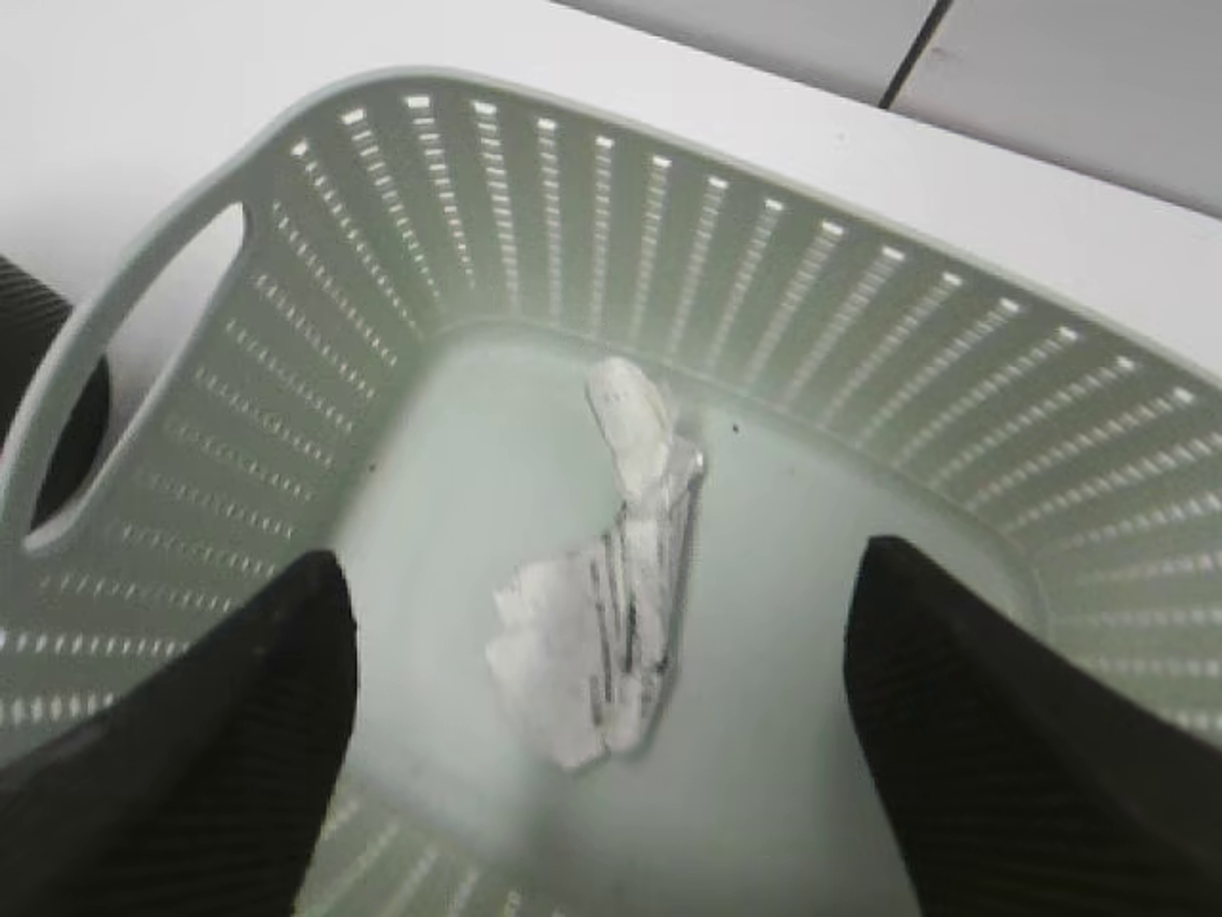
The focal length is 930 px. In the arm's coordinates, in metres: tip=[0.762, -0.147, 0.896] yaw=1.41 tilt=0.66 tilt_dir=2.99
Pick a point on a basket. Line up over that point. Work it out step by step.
Basket: at (461, 237)
Where the gripper would land: (603, 632)
Error right in the image ≈ -0.033 m
Error up in the image ≈ 0.089 m
Image right, in the arm's axes = (cos(yaw), sin(yaw)) = (cos(1.41), sin(1.41)) = (0.160, 0.987)
Image up, in the arm's axes = (-sin(yaw), cos(yaw)) = (-0.987, 0.160)
Move = error right × image right + error up × image up = -0.033 × (0.160, 0.987) + 0.089 × (-0.987, 0.160) = (-0.093, -0.018) m
Goal = tip + move = (0.762, -0.147) + (-0.093, -0.018) = (0.669, -0.165) m
Distance to move = √((-0.093)² + (-0.018)²) = 0.095 m
Already lined up (within 0.02 m)? 0.095 ≥ 0.02, so no
